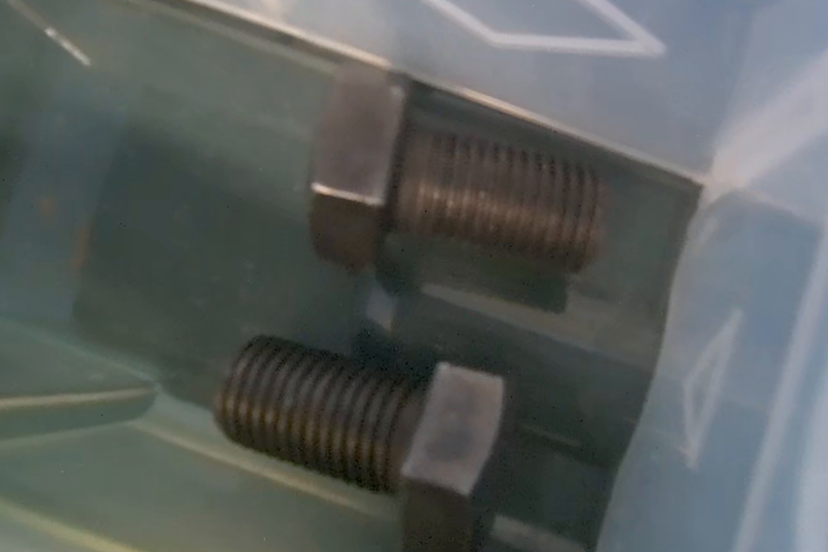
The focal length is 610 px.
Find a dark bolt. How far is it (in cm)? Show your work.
Location: (399, 175)
Opposite edges: (312, 150), (594, 256)
Apparent size = √((594 − 312)² + (256 − 150)²) = 301 px
Real size ≈ 4.1 cm
Depth = focal length × real size ÷ apparent size = 610 × 4.1 ÷ 301 = 8.3 cm
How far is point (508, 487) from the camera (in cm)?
9.8
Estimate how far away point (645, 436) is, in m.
0.090
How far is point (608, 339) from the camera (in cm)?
9.9
